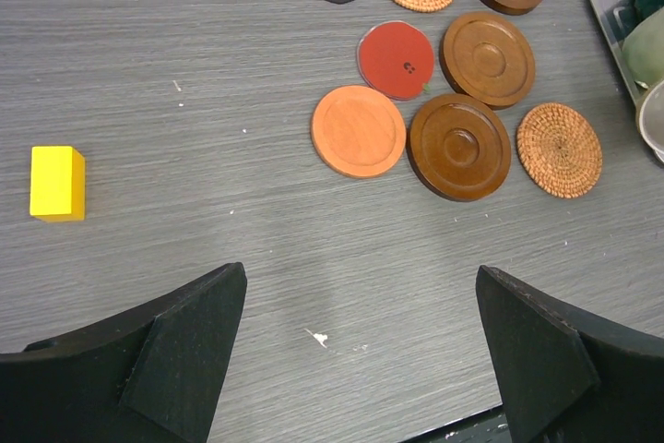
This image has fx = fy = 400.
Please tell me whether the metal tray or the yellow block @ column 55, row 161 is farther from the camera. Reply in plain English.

Of the pair the metal tray and the yellow block @ column 55, row 161, the one farther out is the metal tray.

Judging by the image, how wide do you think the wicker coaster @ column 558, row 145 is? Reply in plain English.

A grasp on the wicker coaster @ column 558, row 145 requires a jaw opening of about 108 mm.

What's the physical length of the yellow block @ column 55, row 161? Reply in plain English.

The estimated length of the yellow block @ column 55, row 161 is 53 mm.

